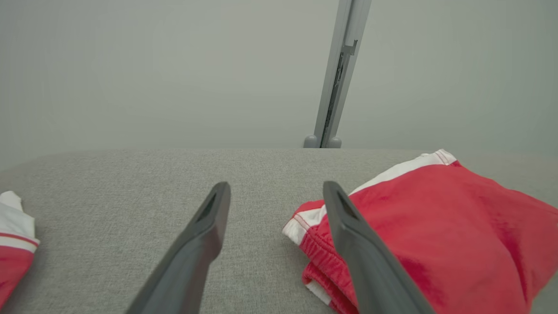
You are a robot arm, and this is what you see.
Seen from the camera, the spot at column 85, row 110 lies further off than the spot at column 273, row 305 by about 43.5 cm.
The spot at column 515, row 3 is at a depth of 57.1 cm.
Straight-line distance, the garment located at column 445, row 228 to the spot at column 438, row 48: 61.9 cm.
Ranking the garment located at column 445, row 228 and the spot at column 471, row 92 by depth, the farther comes out as the spot at column 471, row 92.
Looking through the camera, the spot at column 194, row 285 is about 6.3 cm away.
Of the spot at column 64, row 288 and the spot at column 438, row 48, the one with the larger depth is the spot at column 438, row 48.
The distance from the spot at column 515, row 3 to the spot at column 85, row 110 is 111.9 cm.
The spot at column 64, row 288 and the spot at column 194, row 285 sit about 16.4 cm from each other.
